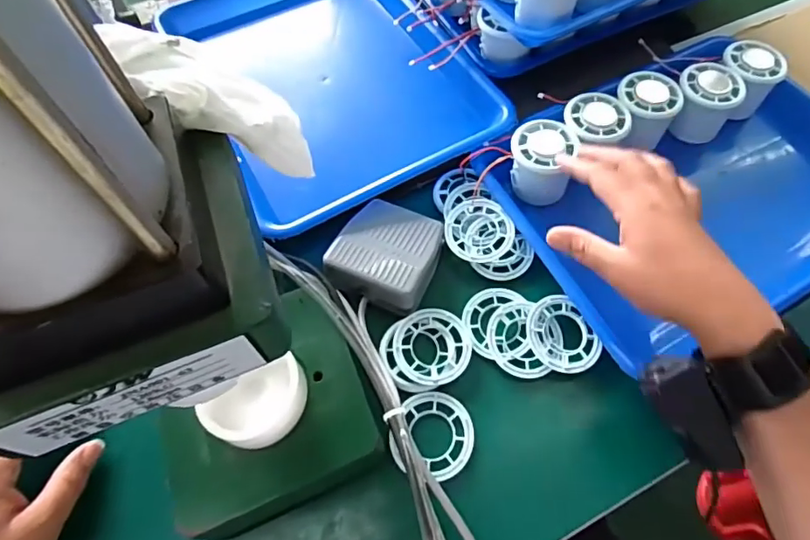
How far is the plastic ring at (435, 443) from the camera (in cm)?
37.1
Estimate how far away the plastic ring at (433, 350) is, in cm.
40.0
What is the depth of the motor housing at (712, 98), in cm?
50.7
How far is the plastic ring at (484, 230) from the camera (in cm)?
44.9
